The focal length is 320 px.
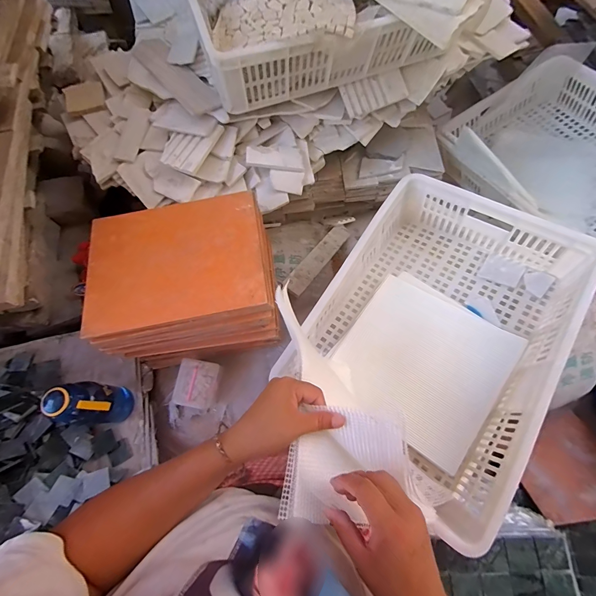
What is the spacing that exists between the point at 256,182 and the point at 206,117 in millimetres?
186

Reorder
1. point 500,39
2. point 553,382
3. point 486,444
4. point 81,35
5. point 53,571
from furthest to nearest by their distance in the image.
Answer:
point 81,35
point 500,39
point 486,444
point 553,382
point 53,571

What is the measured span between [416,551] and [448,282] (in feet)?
2.080

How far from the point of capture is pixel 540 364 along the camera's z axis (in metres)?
0.566

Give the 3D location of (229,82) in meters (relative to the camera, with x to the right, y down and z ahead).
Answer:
(-0.148, -0.465, 0.695)

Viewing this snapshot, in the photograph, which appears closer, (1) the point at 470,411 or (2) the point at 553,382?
(2) the point at 553,382

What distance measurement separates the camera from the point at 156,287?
636 mm

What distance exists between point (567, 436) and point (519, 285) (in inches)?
26.69

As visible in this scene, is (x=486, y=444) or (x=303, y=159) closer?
(x=486, y=444)

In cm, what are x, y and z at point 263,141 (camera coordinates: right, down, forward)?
(-9.1, -41.2, 84.6)

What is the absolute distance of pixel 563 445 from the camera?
102.1 centimetres

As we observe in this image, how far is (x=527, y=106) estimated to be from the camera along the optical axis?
105.0 cm

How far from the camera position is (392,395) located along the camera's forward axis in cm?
68.1

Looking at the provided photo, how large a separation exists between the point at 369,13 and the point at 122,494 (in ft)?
2.961

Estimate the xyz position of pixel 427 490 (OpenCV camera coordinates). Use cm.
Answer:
(24.8, 36.9, 61.6)

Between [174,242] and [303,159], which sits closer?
[174,242]

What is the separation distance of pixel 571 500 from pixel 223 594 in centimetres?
112.3

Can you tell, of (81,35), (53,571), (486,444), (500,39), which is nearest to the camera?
(53,571)

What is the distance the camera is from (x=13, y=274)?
0.723m

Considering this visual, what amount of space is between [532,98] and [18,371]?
1.718m

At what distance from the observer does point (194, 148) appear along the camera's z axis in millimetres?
774

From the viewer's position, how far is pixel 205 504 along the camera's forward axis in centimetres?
34.0

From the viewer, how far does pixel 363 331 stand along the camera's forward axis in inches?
28.25
